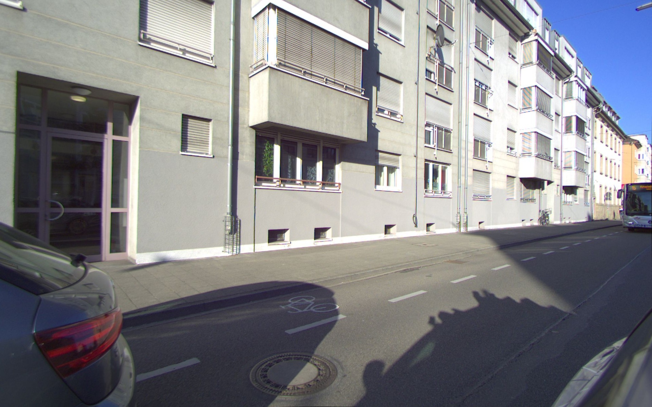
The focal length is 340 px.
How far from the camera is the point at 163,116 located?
23.6 feet

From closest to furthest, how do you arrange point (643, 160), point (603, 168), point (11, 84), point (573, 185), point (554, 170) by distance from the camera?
point (11, 84) < point (554, 170) < point (573, 185) < point (603, 168) < point (643, 160)

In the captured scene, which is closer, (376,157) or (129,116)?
(129,116)

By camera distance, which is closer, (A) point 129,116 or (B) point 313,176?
(A) point 129,116

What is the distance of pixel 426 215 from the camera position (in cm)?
1402

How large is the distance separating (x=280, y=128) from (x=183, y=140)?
2.64 m

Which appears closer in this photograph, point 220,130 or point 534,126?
point 220,130

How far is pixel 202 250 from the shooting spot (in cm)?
777

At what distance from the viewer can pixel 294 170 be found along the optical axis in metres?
10.0

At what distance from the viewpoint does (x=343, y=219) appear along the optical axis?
424 inches

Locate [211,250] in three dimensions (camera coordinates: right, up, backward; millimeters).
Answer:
(-2591, -1144, -7886)

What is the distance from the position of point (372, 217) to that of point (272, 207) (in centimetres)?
411

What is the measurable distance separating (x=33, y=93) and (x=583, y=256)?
46.9 feet

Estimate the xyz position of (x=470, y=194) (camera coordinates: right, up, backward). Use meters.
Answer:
(7.28, 0.24, -16.51)

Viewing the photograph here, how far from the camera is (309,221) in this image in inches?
389

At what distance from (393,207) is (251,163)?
6.02 meters

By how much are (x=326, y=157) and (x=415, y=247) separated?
3.83m

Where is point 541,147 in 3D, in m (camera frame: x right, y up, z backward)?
(13.72, 3.13, -21.00)

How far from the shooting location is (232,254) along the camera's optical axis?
8054mm

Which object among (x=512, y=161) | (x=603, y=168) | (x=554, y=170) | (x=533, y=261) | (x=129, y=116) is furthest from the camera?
(x=603, y=168)

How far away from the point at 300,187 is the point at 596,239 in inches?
513

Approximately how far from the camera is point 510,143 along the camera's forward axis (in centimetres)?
2003

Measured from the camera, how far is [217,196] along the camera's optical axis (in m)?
8.02
